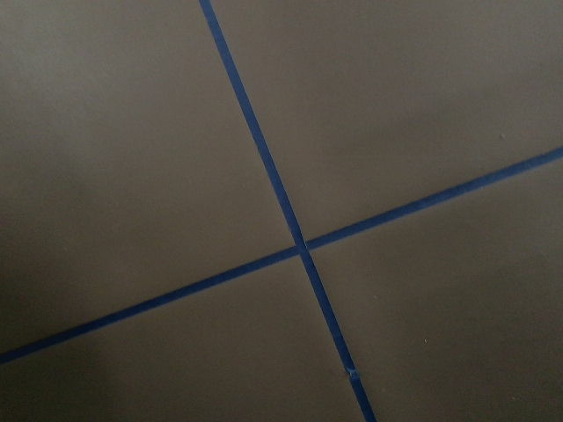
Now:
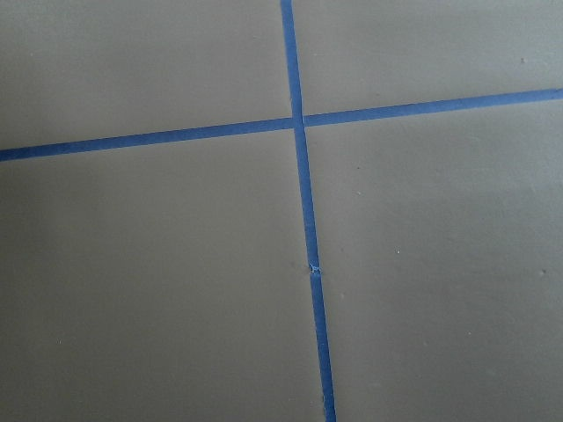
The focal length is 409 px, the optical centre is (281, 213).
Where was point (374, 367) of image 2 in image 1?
out of view
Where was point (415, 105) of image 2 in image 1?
[406, 205]
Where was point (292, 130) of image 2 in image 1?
[298, 256]
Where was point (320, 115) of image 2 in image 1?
[320, 237]
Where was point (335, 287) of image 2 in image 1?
[375, 384]
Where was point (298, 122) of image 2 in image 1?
[302, 248]
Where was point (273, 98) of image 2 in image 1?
[274, 233]
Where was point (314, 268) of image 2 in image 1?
[351, 371]
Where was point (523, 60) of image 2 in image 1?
[502, 135]
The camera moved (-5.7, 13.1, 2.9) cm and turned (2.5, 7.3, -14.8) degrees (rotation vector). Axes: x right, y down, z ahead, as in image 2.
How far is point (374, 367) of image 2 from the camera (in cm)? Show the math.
In image 1: out of view, so can't triangulate
Estimated depth: about 37.8 cm
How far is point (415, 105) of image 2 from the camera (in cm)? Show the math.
In image 1: (406, 205)
Lens distortion: small
With the camera's turn undone = (406, 205) rotated by (-2.5, -7.3, 14.8) degrees = (347, 247)
Shift in y = 247 - 105 = 142 px
Pixels from centre = 247 - 213 = 34 px
Depth = (focal length * move down - pixels from centre * move ahead) / shift = (409 * 13.1 - 34 * 2.9) / 142 = (5357.9 - 98.6) / 142 = 5259.3 / 142 = 37.0 cm
